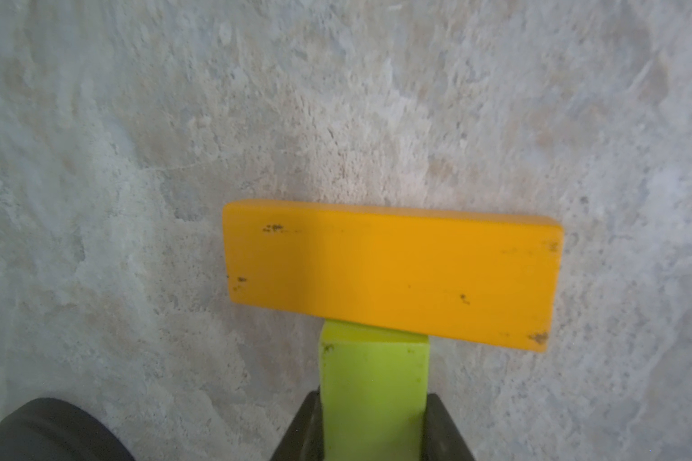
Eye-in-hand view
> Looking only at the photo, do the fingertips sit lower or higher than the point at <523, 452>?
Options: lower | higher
higher
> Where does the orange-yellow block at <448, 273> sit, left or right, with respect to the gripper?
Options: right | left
right
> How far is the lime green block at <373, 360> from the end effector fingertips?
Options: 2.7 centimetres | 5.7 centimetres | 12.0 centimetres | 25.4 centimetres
2.7 centimetres
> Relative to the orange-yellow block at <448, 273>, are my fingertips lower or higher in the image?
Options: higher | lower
lower
